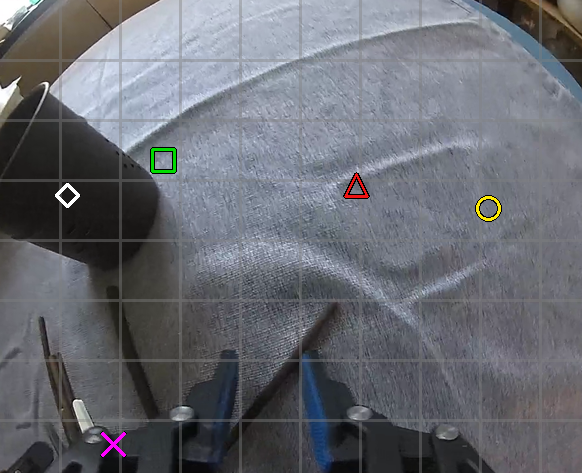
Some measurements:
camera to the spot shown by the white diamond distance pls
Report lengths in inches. Approximately 4.0 inches
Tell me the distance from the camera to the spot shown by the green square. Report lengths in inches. Approximately 6.9 inches
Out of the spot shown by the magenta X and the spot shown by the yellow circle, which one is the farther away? The spot shown by the yellow circle
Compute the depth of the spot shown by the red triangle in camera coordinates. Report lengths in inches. Approximately 5.5 inches
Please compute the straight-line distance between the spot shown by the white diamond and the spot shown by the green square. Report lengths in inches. Approximately 3.2 inches
